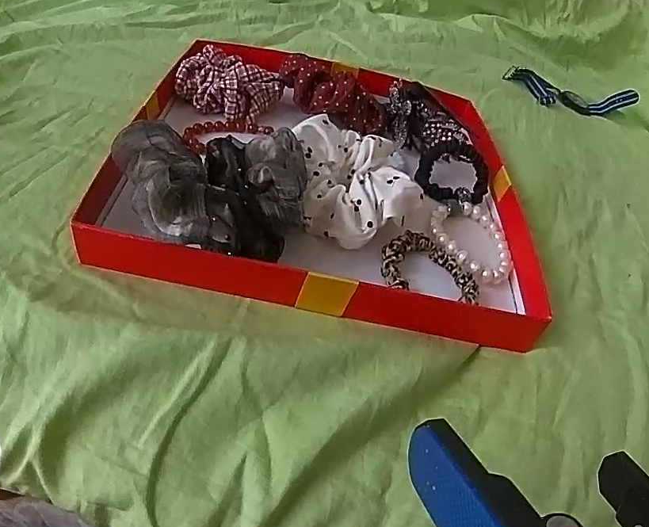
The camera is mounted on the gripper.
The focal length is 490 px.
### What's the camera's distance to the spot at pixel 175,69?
36.4 centimeters

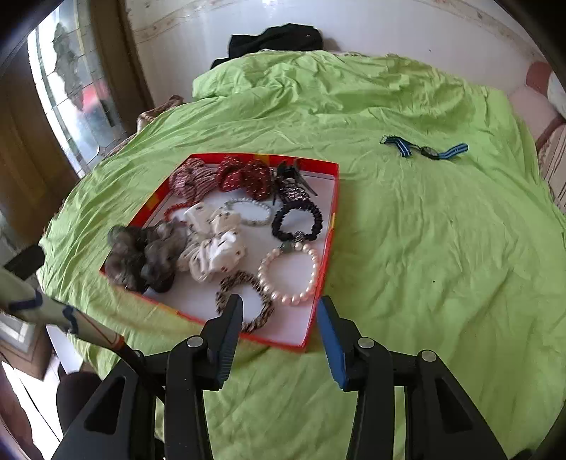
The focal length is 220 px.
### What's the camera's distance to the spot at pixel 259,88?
49.5 centimeters

